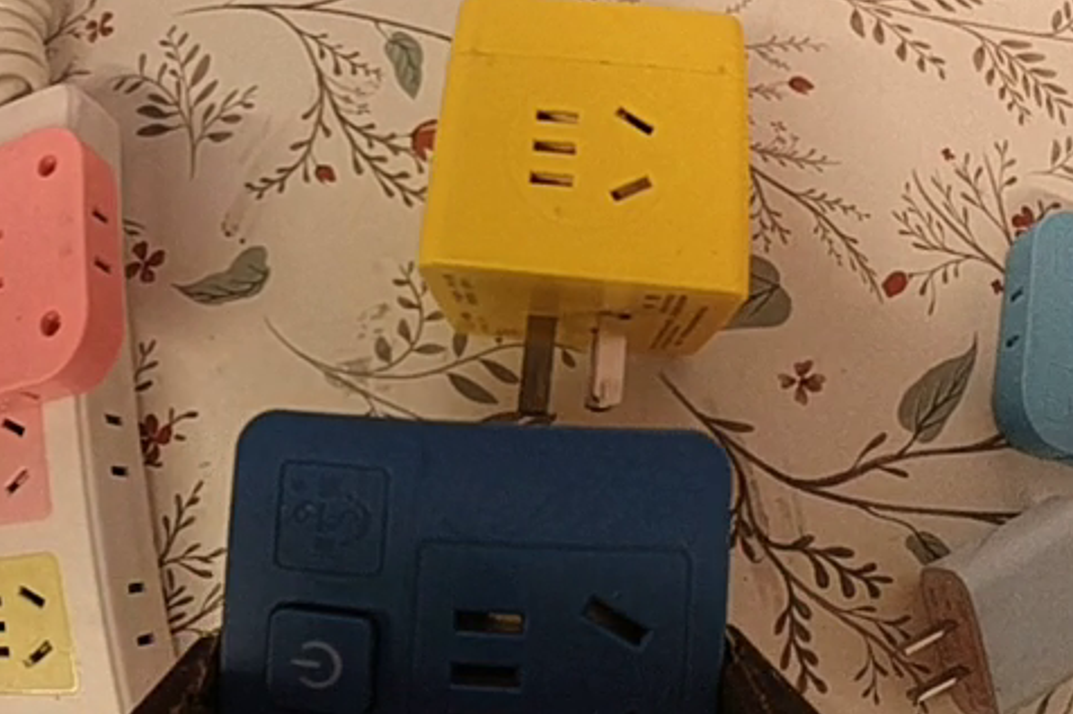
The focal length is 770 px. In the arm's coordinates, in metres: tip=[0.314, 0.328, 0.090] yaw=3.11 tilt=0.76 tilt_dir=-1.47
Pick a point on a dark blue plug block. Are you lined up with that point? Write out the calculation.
Dark blue plug block: pixel (479, 611)
Going straight down, the gripper lands at: (469, 674)
Gap right in the picture: about 0.004 m
Gap up in the picture: about 0.011 m
Picture right, in the arm's axes = (cos(yaw), sin(yaw)) = (cos(3.11), sin(3.11)) = (-1.000, 0.032)
Picture up, in the arm's axes = (-sin(yaw), cos(yaw)) = (-0.032, -1.000)
Move = gap right * picture right + gap up * picture up = 0.004 * (-1.000, 0.032) + 0.011 * (-0.032, -1.000) = (-0.004, -0.011) m
Target = tip + move = (0.314, 0.328) + (-0.004, -0.011) = (0.310, 0.317) m
Length of the move = sqrt((-0.004)^2 + (-0.011)^2) = 0.012 m
Lined up (within 0.02 m)? 0.012 < 0.02, so yes
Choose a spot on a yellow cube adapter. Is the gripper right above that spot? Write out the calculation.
Yellow cube adapter: pixel (587, 201)
Going straight down, the gripper lands at: (469, 674)
Gap right in the picture: about 0.021 m
Gap up in the picture: about 0.075 m
Picture right, in the arm's axes = (cos(yaw), sin(yaw)) = (cos(3.11), sin(3.11)) = (-1.000, 0.032)
Picture up, in the arm's axes = (-sin(yaw), cos(yaw)) = (-0.032, -1.000)
Move = gap right * picture right + gap up * picture up = 0.021 * (-1.000, 0.032) + 0.075 * (-0.032, -1.000) = (-0.023, -0.074) m
Target = tip + move = (0.314, 0.328) + (-0.023, -0.074) = (0.291, 0.254) m
Length of the move = sqrt((-0.023)^2 + (-0.074)^2) = 0.077 m
Lined up (within 0.02 m)? 0.077 >= 0.02, so no
